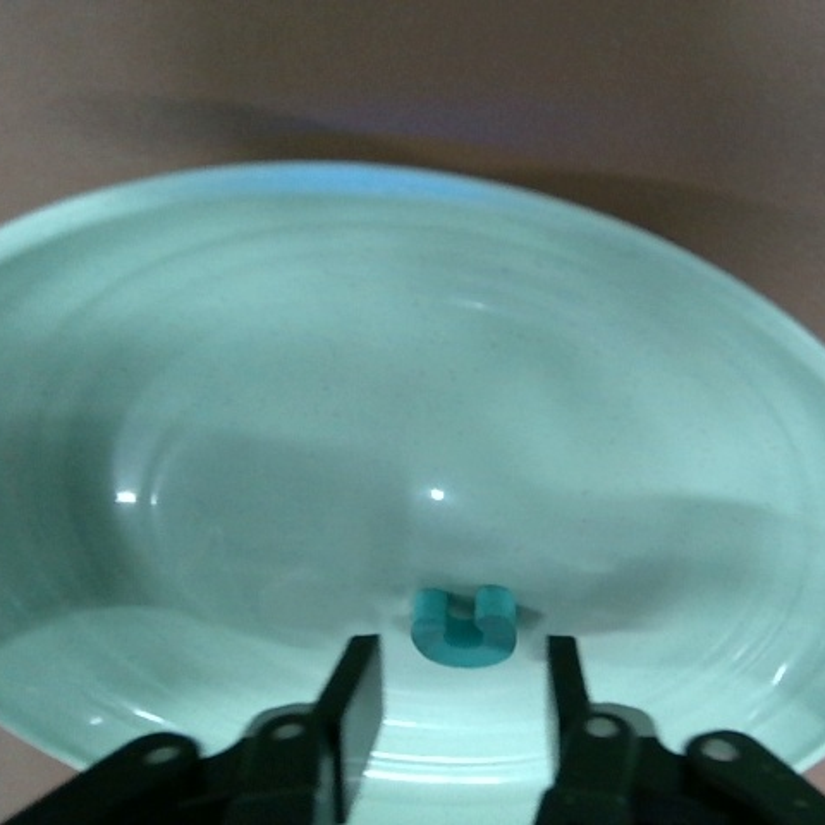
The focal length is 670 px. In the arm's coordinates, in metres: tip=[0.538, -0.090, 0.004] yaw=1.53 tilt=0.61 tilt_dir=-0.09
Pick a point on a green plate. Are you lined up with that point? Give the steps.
Green plate: pixel (258, 397)
Spot straight below the gripper: (462, 662)
Gap right in the picture ≈ -0.031 m
Gap up in the picture ≈ 0.081 m
Picture right, in the arm's axes = (cos(yaw), sin(yaw)) = (cos(1.53), sin(1.53)) = (0.041, 0.999)
Picture up, in the arm's axes = (-sin(yaw), cos(yaw)) = (-0.999, 0.041)
Move = gap right × picture right + gap up × picture up = -0.031 × (0.041, 0.999) + 0.081 × (-0.999, 0.041) = (-0.082, -0.028) m
Target = tip + move = (0.538, -0.090) + (-0.082, -0.028) = (0.456, -0.118) m
Distance to move = √((-0.082)² + (-0.028)²) = 0.087 m
Lined up (within 0.02 m)? 0.087 ≥ 0.02, so no
